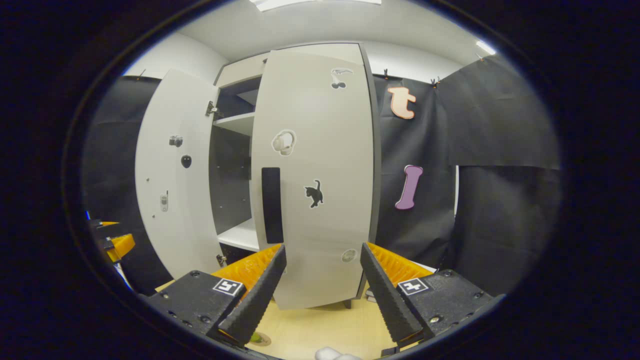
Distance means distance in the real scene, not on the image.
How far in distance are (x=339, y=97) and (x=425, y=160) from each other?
783 mm

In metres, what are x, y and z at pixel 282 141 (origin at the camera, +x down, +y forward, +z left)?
(-0.091, 0.285, 0.072)

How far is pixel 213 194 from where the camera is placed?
44.3 centimetres

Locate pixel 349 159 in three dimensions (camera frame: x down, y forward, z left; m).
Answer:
(-0.057, 0.318, -0.059)

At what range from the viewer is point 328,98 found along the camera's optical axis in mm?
291

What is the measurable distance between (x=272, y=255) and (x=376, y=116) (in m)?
0.357

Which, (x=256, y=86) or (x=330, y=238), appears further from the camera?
(x=256, y=86)

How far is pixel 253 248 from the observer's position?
0.429 meters

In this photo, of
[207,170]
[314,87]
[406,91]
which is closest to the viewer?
[314,87]

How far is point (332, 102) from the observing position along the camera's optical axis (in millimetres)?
294

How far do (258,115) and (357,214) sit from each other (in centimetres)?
30.8

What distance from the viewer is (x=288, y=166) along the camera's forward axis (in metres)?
0.293

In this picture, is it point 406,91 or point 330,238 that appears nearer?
point 330,238

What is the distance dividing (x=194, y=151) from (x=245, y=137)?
0.308 m

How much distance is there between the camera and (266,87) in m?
0.258

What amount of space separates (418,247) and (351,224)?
35.11 inches

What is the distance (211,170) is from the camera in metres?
0.431

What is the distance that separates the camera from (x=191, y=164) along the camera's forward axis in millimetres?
341

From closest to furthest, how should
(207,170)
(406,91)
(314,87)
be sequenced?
(314,87) → (207,170) → (406,91)

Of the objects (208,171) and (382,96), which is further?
(382,96)

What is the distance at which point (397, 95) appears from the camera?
776 mm

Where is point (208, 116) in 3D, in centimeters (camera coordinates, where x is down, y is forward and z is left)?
(-24.3, 37.3, 36.0)

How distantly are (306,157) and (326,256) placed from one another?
250 mm
